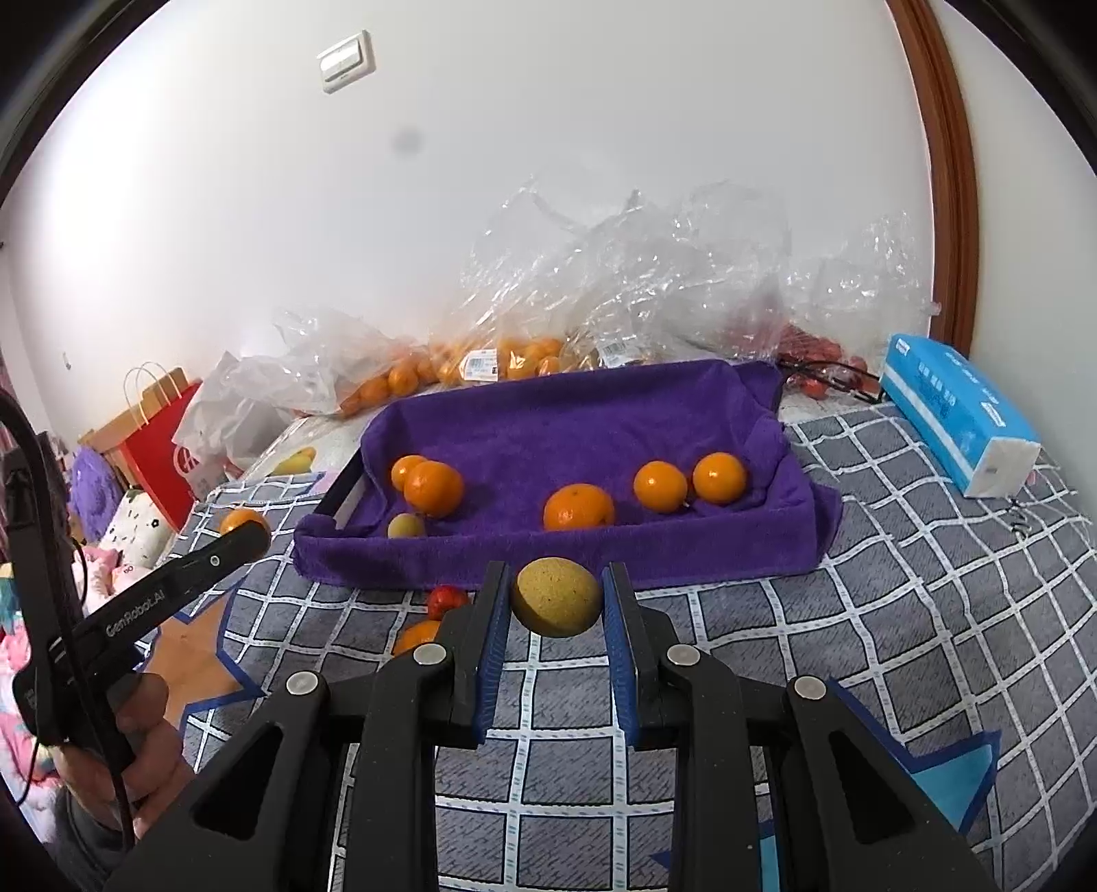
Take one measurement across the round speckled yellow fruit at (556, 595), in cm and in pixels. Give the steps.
Actual size ≈ 2.2 cm
Edge pixels: (556, 557), (556, 638)
Apparent size = 638 - 557 = 81 px
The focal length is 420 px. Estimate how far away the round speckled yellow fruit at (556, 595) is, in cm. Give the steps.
Distance from the camera = focal length × actual size / apparent size = 420 × 2.2 / 81 = 11.4 cm
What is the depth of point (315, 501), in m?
0.35
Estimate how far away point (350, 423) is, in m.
0.49
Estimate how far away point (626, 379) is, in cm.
37.4
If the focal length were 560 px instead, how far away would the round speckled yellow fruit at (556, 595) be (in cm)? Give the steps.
Distance from the camera = focal length × actual size / apparent size = 560 × 2.2 / 81 = 15.2 cm
